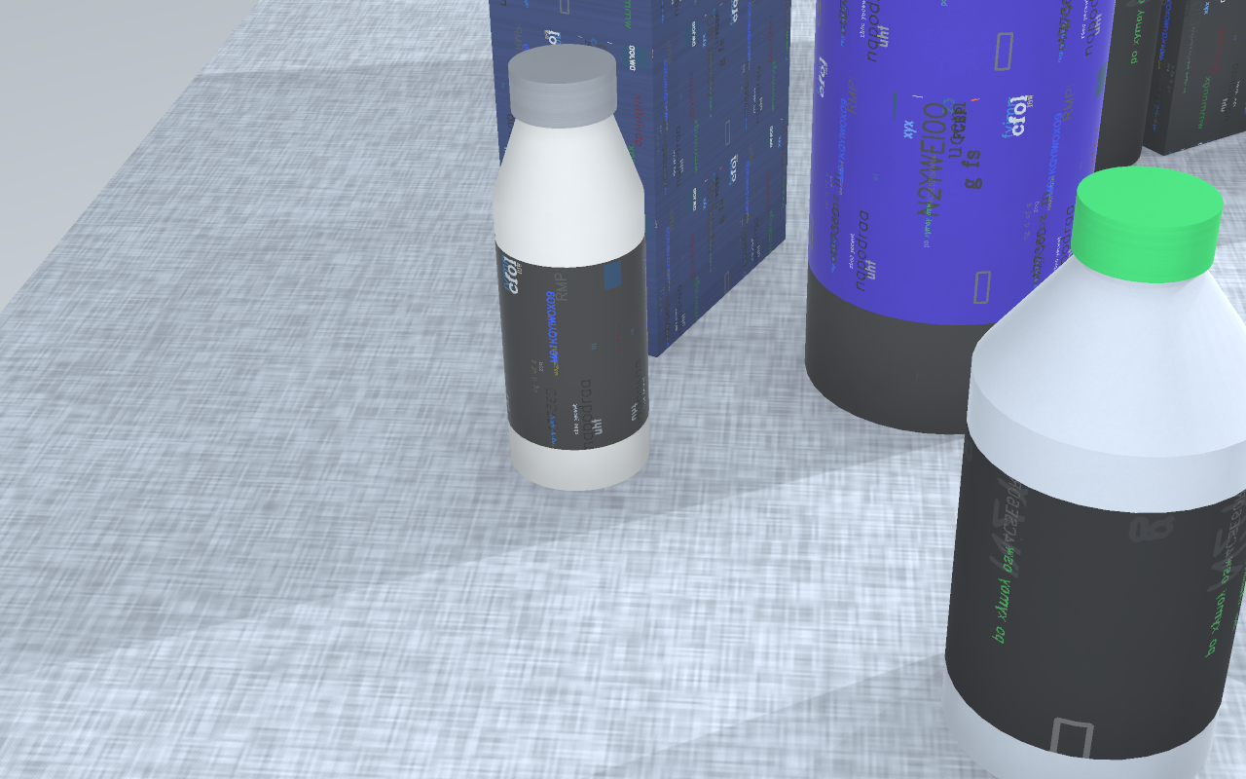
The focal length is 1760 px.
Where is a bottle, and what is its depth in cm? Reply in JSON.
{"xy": [571, 275], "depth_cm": 49.9}
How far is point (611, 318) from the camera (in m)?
0.510
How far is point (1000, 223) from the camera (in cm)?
52.0
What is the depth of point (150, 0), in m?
3.146
